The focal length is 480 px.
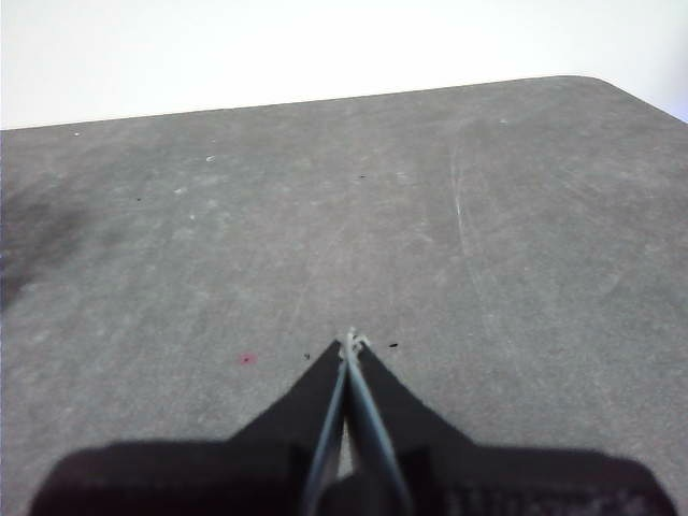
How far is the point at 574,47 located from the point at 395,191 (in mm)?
452

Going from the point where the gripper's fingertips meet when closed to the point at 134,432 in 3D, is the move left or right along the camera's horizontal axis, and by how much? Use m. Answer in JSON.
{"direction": "left", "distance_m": 0.113}

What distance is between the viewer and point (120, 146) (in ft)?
2.011

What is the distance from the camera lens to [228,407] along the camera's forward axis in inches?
10.29

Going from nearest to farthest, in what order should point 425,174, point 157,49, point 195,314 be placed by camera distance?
point 195,314 → point 425,174 → point 157,49

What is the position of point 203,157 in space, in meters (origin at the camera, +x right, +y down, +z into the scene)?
(-0.172, -0.115, 0.563)

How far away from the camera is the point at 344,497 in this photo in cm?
10.4

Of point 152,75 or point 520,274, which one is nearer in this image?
point 520,274

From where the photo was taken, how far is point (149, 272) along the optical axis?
0.374 m

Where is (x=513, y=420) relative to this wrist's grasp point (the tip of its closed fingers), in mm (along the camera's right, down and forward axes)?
(80, 56, 109)

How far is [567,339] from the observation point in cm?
28.7

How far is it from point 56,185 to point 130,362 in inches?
12.89

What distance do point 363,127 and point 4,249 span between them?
1.319 ft

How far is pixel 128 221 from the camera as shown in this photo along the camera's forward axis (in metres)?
0.445

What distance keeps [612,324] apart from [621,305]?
2.0 centimetres

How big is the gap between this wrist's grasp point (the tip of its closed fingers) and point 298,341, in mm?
172

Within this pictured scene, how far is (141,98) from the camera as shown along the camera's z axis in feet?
2.309

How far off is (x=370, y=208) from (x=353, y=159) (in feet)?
0.376

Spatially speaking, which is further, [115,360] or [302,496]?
[115,360]

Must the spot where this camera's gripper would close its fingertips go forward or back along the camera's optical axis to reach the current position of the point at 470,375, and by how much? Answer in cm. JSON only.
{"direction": "forward", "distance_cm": 13.4}

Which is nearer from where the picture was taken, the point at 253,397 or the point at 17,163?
the point at 253,397

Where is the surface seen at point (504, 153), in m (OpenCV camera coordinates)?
(0.161, -0.110, 0.515)

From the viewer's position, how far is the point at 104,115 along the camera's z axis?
0.713m

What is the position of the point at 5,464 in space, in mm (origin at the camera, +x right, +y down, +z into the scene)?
(-173, 104, 240)

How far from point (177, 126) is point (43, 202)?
226 millimetres

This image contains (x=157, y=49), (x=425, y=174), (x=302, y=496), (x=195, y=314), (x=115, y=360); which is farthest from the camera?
(x=157, y=49)

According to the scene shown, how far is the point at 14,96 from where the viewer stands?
0.686m
